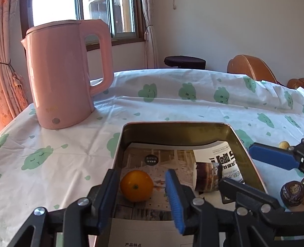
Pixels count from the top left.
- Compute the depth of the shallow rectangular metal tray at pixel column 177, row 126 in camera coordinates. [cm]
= 20.1
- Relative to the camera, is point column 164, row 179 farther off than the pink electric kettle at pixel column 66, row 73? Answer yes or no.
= no
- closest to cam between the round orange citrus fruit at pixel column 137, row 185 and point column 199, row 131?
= round orange citrus fruit at pixel column 137, row 185
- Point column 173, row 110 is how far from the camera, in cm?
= 30.7
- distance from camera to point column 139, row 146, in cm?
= 21.4
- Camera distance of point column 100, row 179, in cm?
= 17.1
